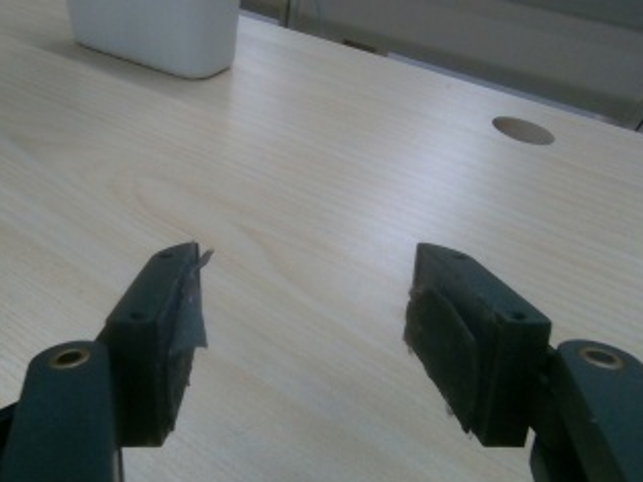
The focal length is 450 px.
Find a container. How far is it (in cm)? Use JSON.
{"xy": [170, 35], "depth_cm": 34.2}
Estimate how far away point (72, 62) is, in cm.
36.7
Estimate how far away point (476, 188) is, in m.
0.283
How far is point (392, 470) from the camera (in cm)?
14.3
